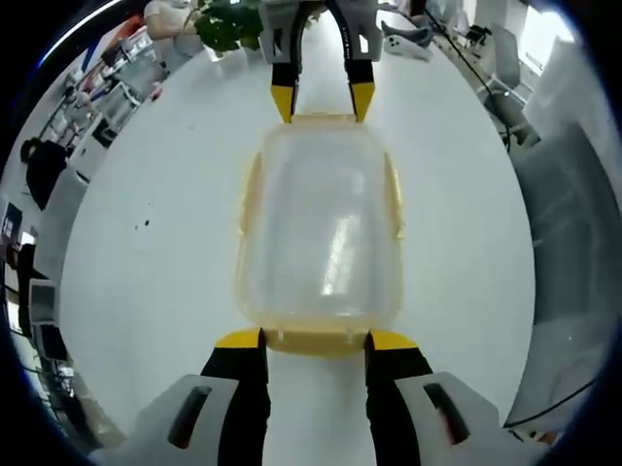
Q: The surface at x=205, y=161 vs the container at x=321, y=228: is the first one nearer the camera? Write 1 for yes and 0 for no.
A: 0
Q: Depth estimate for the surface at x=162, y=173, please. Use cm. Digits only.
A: 29.0
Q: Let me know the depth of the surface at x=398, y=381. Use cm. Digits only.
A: 5.6
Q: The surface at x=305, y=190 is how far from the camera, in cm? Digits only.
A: 22.1
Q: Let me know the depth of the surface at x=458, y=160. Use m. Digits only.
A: 0.228
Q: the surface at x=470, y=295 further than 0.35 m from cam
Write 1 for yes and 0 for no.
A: 0
